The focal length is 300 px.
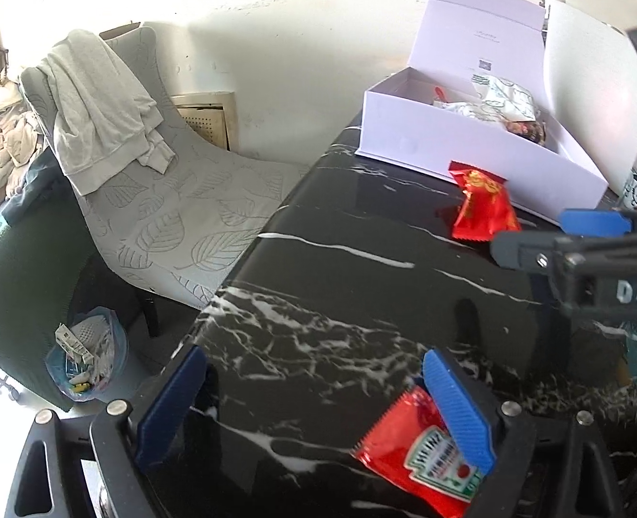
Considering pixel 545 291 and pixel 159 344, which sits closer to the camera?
pixel 545 291

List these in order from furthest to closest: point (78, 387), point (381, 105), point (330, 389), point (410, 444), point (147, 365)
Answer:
point (147, 365), point (78, 387), point (381, 105), point (330, 389), point (410, 444)

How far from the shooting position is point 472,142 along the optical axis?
192mm

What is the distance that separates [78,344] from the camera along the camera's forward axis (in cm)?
54.1

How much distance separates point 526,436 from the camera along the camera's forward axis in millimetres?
53

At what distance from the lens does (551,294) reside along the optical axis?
0.14 m

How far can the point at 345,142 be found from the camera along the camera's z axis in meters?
0.27

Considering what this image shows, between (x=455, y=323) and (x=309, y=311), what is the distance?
2.86 inches

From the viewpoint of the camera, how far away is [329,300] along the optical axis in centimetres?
14.2

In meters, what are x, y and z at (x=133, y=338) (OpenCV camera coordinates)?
(-0.676, 0.290, 0.893)

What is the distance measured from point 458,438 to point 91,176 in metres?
0.71

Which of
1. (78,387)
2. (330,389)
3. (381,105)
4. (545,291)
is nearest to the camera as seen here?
(330,389)

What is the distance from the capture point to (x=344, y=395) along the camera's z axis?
0.11 metres

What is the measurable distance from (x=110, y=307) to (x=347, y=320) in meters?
0.88

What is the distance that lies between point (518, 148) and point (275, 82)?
690 mm

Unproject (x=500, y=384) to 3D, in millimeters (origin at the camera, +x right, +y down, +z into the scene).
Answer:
(85, 58, 108)

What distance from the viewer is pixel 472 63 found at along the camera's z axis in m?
0.32

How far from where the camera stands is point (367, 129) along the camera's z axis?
0.743ft

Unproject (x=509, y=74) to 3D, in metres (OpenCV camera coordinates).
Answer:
(0.282, -0.271, 0.300)

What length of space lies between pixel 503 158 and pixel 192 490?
0.906 feet

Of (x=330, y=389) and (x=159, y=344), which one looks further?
(x=159, y=344)

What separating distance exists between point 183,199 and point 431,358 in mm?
692
